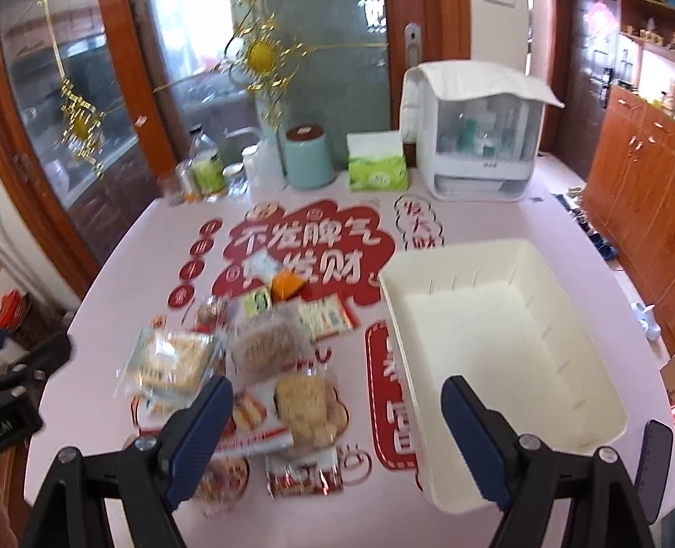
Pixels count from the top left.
**Question:** Estimate how far from the lens the green tissue box at (377, 168) is.
**Answer:** Somewhere near 63.8 cm.

**Question:** What depth does the camera see the white cabinet at (479, 138) at?
**Answer:** I'd say 52.6 cm.

**Question:** Depth check: which is nearer the camera, the teal canister at (308, 156) or the empty white bin at (502, 347)?
**Answer:** Closer: the empty white bin

**Question:** Estimate the distance between the camera and the surface at (206, 189).
**Answer:** 71.5 cm or so.

**Question:** Who is nearer to the camera, the surface at (463, 436) or the surface at (248, 545)?
**Answer:** The surface at (463, 436) is the nearer one.

